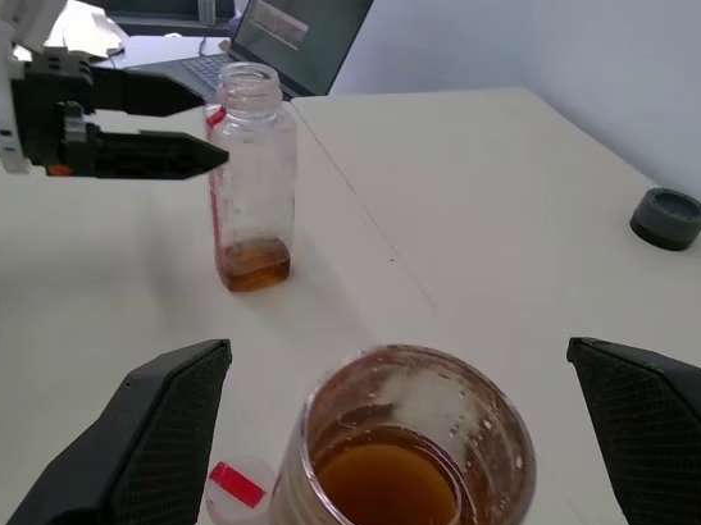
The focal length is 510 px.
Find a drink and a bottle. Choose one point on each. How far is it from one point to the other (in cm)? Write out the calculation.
Drink: at (258, 263), depth ≈ 39.0 cm
Bottle: at (251, 186), depth ≈ 33.6 cm
Gap in the image plane ≈ 4.7 cm
Depth gap = 39.0 - 33.6 = 5.4 cm
Distance = sqrt(gap in the image plane^2 + depth gap^2) = sqrt(4.7^2 + 5.4^2) = 7.2 cm
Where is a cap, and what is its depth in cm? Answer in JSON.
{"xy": [241, 480], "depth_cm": 27.7}
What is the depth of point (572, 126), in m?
0.73
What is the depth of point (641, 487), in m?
0.08
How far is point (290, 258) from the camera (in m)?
0.41
